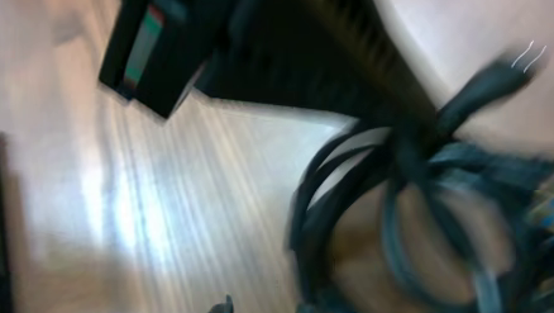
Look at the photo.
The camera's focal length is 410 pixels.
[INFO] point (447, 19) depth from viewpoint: 29.8 cm
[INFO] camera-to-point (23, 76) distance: 44.2 cm
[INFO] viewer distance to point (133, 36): 12.2 cm
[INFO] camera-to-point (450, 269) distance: 23.0 cm
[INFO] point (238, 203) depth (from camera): 29.1 cm
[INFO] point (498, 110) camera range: 25.9 cm
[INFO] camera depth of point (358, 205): 26.2 cm
